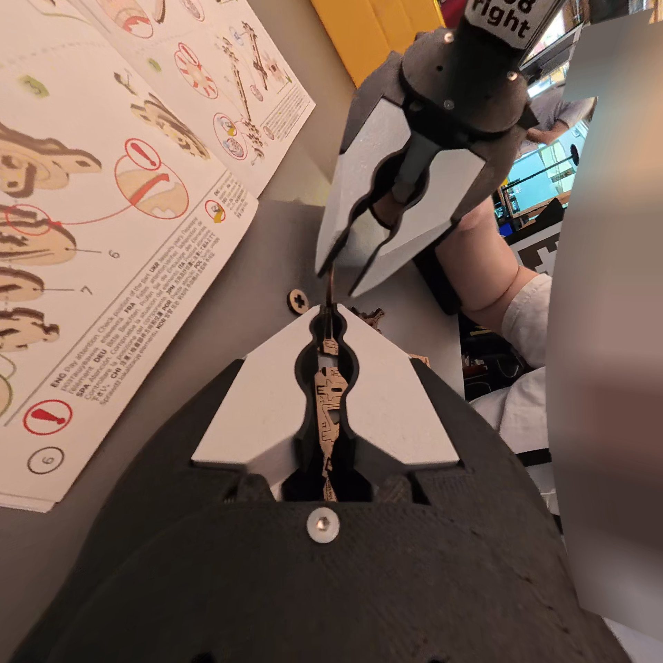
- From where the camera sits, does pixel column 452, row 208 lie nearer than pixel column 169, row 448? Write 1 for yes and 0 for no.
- 0
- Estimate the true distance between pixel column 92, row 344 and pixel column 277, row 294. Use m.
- 0.086 m.
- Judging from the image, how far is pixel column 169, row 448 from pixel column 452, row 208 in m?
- 0.158 m.
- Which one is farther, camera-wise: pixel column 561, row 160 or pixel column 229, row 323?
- Pixel column 561, row 160.
